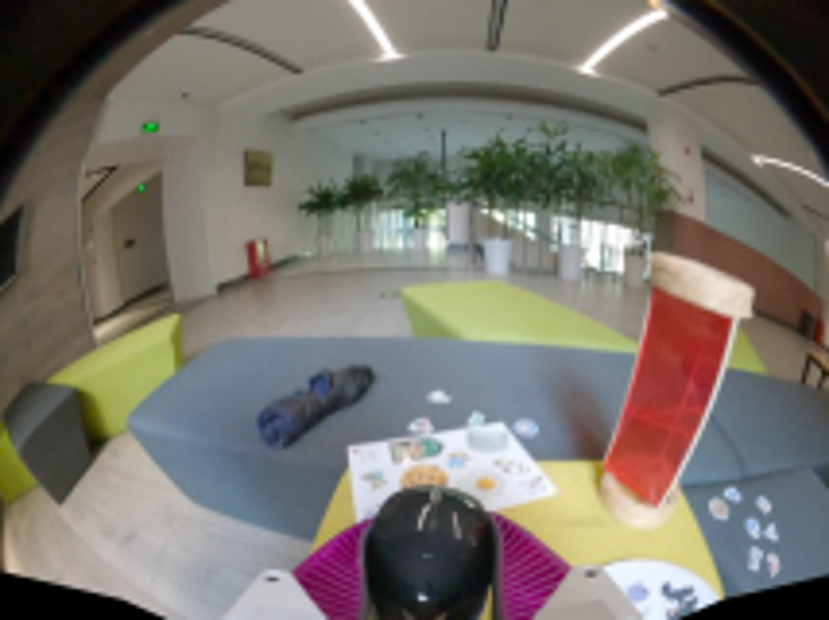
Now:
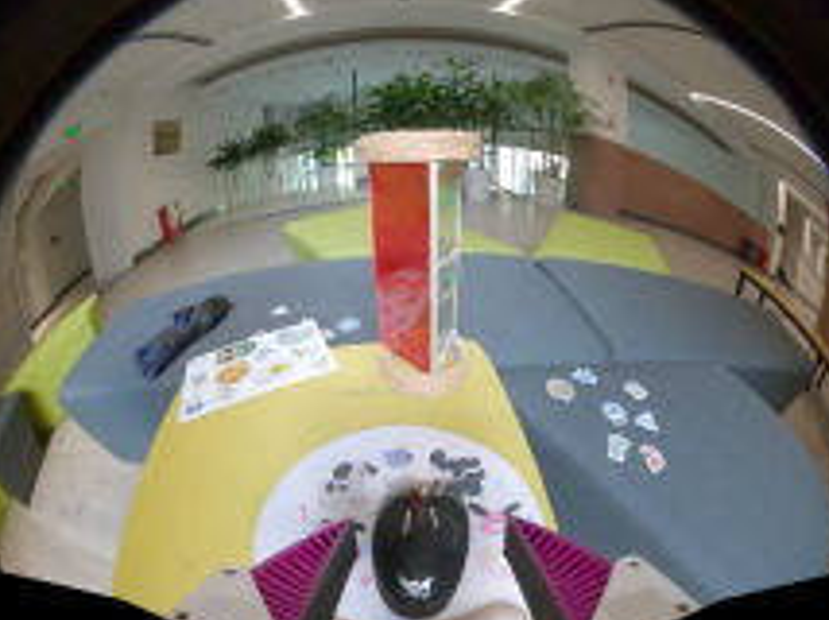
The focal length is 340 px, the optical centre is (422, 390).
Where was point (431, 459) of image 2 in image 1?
[662, 591]
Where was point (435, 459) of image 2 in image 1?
[665, 591]
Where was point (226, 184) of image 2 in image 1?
[316, 230]
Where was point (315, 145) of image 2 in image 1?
[408, 204]
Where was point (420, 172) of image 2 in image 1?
[719, 322]
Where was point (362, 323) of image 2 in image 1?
[540, 428]
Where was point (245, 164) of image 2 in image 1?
[337, 213]
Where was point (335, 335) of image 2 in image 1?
[514, 439]
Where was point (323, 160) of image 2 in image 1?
[416, 221]
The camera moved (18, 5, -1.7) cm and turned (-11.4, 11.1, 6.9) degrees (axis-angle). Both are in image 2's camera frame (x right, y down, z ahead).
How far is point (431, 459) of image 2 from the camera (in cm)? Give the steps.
Match in image 1: (662, 591)
Lens distortion: too large to triangulate
Depth ≈ 28.6 cm
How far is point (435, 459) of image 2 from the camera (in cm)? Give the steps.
Match in image 1: (665, 591)
Lens distortion: too large to triangulate
Depth ≈ 28.6 cm
